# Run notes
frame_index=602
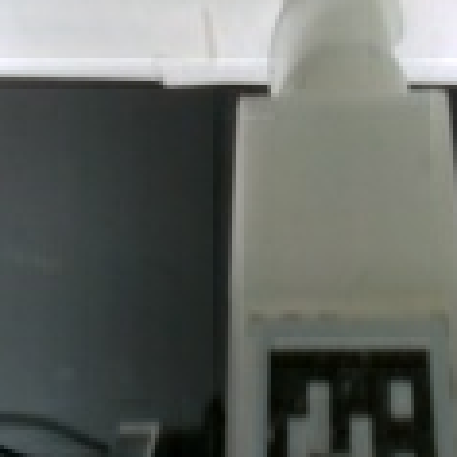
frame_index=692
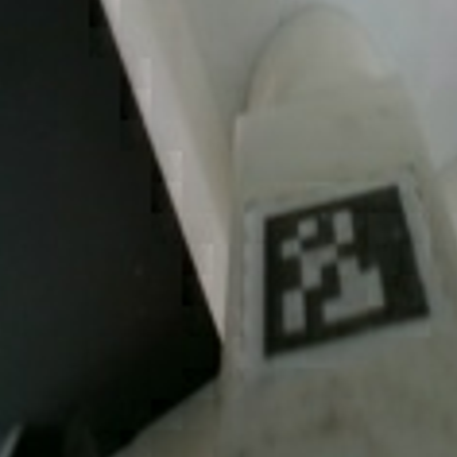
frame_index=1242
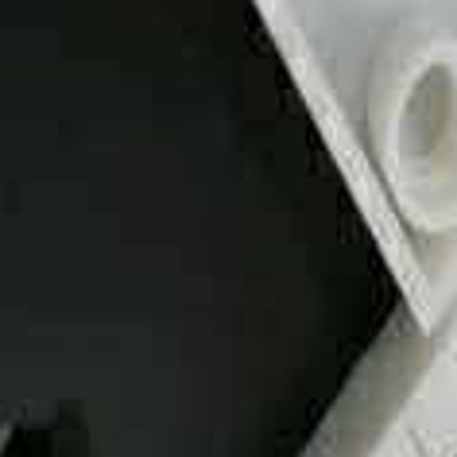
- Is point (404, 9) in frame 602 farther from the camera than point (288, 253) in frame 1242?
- no
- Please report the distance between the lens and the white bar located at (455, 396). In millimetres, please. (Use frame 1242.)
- 187 millimetres
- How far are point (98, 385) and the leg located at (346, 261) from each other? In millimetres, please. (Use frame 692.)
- 96 millimetres
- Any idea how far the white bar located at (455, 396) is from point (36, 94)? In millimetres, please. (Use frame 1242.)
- 140 millimetres
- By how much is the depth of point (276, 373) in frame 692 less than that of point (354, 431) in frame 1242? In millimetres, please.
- 129 millimetres
